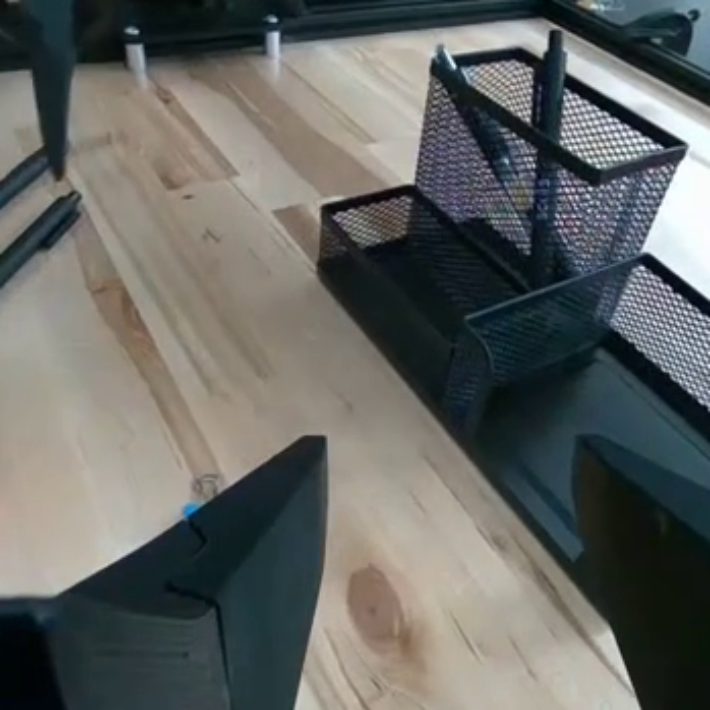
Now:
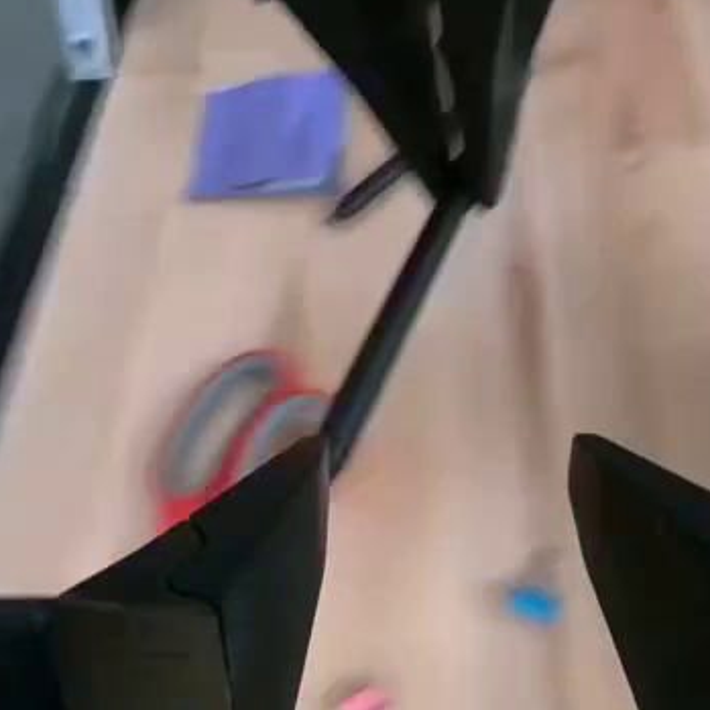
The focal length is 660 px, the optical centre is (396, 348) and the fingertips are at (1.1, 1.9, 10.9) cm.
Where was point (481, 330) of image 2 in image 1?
[82, 339]
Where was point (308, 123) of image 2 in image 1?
out of view
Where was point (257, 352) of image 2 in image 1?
out of view
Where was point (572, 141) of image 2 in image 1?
[128, 188]
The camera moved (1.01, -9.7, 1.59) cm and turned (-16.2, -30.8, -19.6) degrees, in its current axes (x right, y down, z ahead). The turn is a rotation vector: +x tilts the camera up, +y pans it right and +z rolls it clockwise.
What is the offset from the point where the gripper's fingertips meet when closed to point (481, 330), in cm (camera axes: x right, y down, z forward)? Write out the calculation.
Match in image 1: (82, 339)
Lens distortion: small
With the camera's turn undone = (82, 339) rotated by (16.2, 30.8, 19.6) degrees = (500, 112)
Parallax in y = 112 - 330 = -218 px
Pixels from centre = 112 - 348 = -236 px
Depth = (focal length * move down - pixels from centre * move ahead) / parallax = (660 * (-9.7) - (-236) * 1.59) / (-218) = (-6402 - (-375.24)) / (-218) = -6026.76 / (-218) = 27.6 cm
Right of the camera = (x - centre x) * depth / focal length = (481 - 396) * 27.6 / 660 = 3.6 cm
Down from the camera = (y - centre y) * depth / focal length = (330 - 348) * 27.6 / 660 = -0.8 cm
From the fingertips = (right, down, depth) - fingertips = (3.6, -0.8, 27.6) - (1.1, 1.9, 10.9) = (2.5, -2.7, 16.7) cm
Between the fingers? no
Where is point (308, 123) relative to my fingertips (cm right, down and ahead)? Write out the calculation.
Match in image 1: out of view, so can't triangulate
Depth ≈ 32.6 cm
Right of the camera = (x - centre x) * depth / focal length = (308 - 396) * 32.6 / 660 = -4.3 cm
Down from the camera = (y - centre y) * depth / focal length = (123 - 348) * 32.6 / 660 = -11.1 cm
From the fingertips = (right, down, depth) - fingertips = (-4.3, -11.1, 32.6) - (1.1, 1.9, 10.9) = (-5.4, -13.0, 21.7) cm
Between the fingers? no
